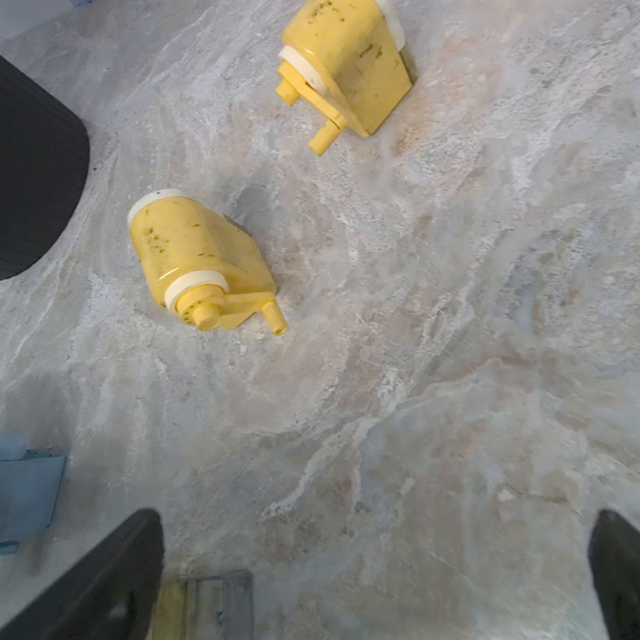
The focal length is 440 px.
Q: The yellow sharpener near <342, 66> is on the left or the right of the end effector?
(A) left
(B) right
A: (A) left
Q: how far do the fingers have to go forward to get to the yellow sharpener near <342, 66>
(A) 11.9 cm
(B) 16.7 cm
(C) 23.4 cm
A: (C) 23.4 cm
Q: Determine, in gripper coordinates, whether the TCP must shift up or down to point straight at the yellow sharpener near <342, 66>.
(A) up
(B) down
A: (A) up
